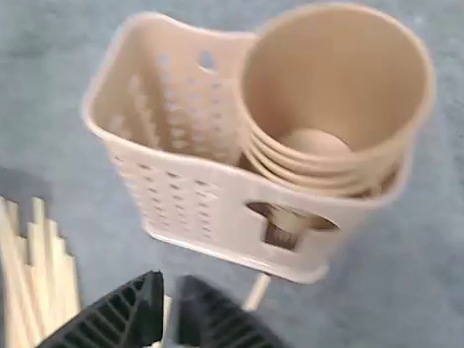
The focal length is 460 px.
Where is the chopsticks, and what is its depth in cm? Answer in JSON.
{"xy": [23, 273], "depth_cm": 34.4}
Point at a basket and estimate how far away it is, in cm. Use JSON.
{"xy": [176, 161], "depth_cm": 20.5}
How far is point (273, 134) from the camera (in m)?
0.251
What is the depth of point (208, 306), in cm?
11.5
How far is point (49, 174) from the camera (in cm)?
38.5
